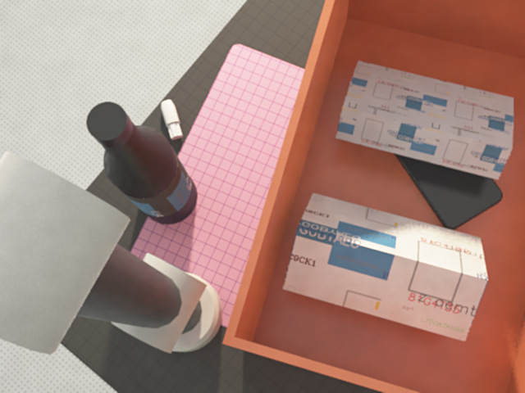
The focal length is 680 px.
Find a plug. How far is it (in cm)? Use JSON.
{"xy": [171, 119], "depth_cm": 72.4}
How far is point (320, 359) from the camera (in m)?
0.667
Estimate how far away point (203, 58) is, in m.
0.755
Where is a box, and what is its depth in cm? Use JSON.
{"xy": [388, 266], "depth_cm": 58.5}
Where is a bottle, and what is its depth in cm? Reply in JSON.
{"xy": [143, 164], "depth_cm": 55.2}
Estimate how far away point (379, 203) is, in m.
0.700
